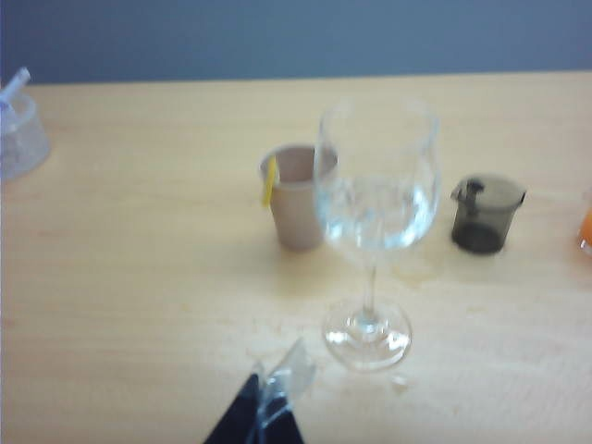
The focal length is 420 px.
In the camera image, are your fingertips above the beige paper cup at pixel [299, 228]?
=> No.
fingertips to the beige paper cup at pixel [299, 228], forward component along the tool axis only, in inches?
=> About 11.7 inches, forward only.
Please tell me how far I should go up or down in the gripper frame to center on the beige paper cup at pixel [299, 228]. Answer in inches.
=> The gripper should go 5.0 inches down.
